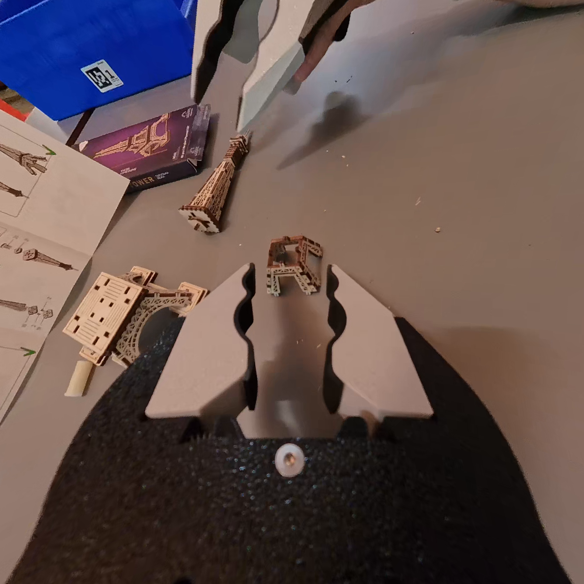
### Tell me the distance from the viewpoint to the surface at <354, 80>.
Estimated at 9.6 inches.

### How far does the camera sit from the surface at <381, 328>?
Its depth is about 3.5 inches.

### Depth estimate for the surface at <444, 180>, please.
Roughly 7.0 inches.

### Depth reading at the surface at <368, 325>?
Around 3.6 inches.

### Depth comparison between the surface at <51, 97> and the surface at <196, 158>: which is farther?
The more distant is the surface at <51, 97>.

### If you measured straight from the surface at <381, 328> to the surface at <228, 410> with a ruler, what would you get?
Looks like 2.3 inches.

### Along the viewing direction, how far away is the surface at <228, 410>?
The camera is 2.7 inches from the surface at <228, 410>.

